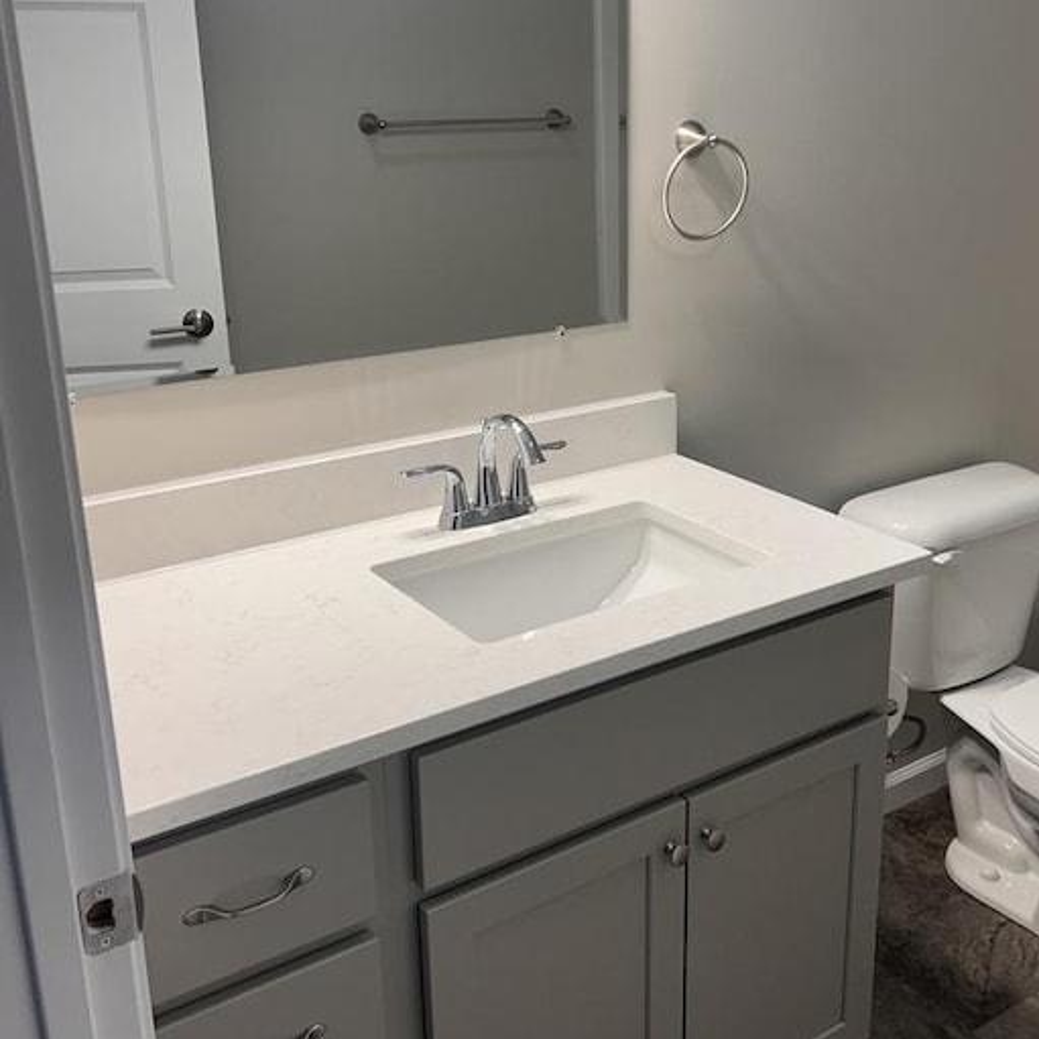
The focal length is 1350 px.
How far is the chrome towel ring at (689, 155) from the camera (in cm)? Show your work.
Opposite edges: (695, 120), (695, 244)
Real size ~ 18.8 cm
Apparent size = 244 - 120 = 124 px
Distance = focal length * real size / apparent size = 1350 * 18.8 / 124 = 204.7 cm
